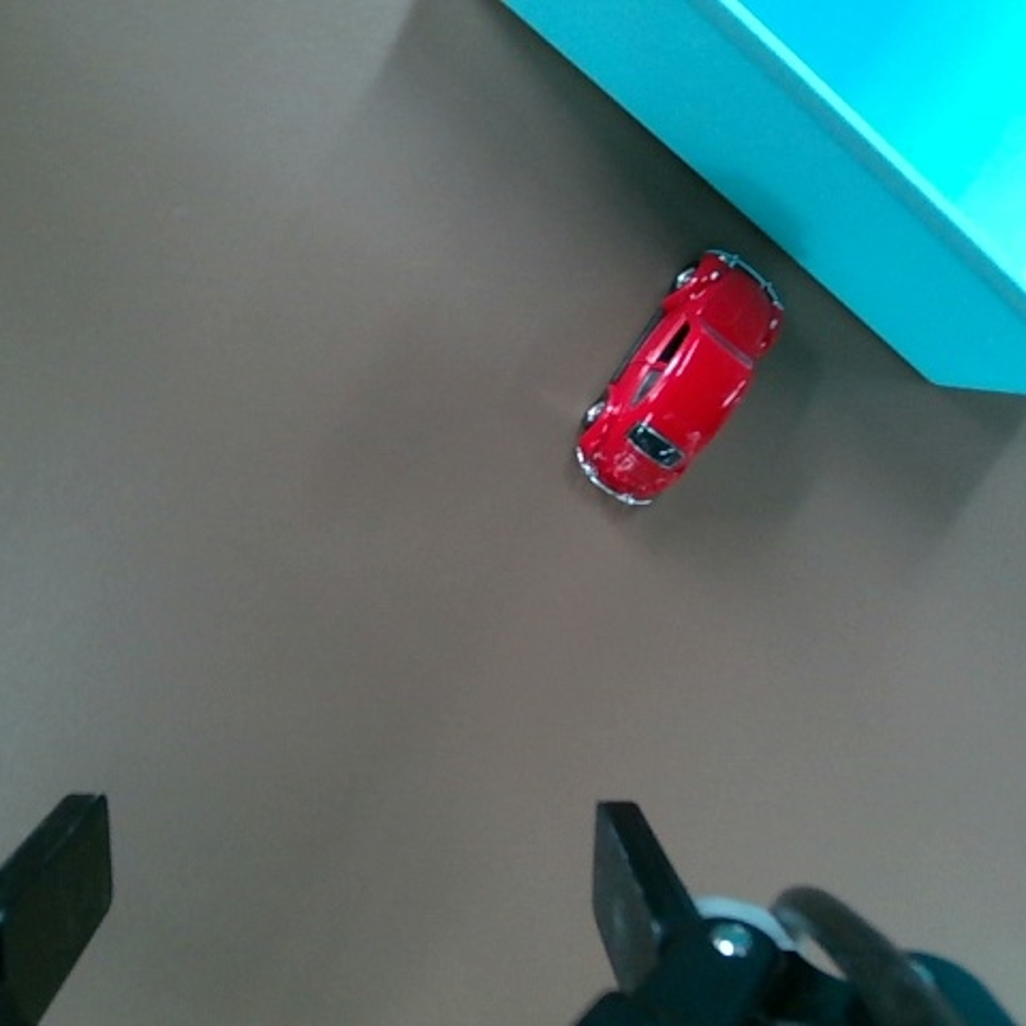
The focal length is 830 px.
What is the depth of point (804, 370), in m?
0.374
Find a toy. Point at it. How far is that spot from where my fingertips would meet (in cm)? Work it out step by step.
Where the fingertips would meet: at (359, 817), depth ≈ 16.4 cm
Toy: at (680, 379), depth ≈ 33.3 cm
Ahead = object depth − fingertip depth = 33.3 − 16.4 = 16.9 cm
Right of the fingertips ≈ 11.8 cm
Down from the fingertips ≈ -11.5 cm
Total distance = √(ahead² + right² + down²) = √(16.9² + 11.8² + (-11.5)²) = 23.6 cm
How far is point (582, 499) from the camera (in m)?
0.364
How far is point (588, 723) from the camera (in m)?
0.378
